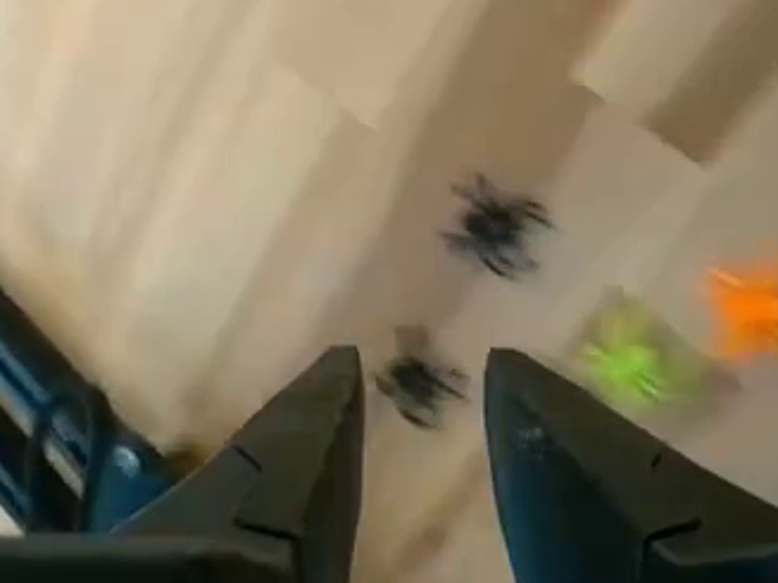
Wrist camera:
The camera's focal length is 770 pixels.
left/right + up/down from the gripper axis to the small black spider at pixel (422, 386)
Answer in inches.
right: 0.4 in and down: 2.9 in

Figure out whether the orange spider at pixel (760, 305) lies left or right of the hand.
right

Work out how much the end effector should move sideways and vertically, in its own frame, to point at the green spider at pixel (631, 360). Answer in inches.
right: 2.6 in and down: 1.9 in

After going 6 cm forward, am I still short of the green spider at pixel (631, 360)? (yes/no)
yes

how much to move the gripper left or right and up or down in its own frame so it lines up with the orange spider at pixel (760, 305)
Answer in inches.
right: 3.7 in and down: 1.0 in

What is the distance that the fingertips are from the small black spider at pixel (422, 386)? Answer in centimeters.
about 14.8 cm

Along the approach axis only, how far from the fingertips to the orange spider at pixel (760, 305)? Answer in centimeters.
about 8.7 cm

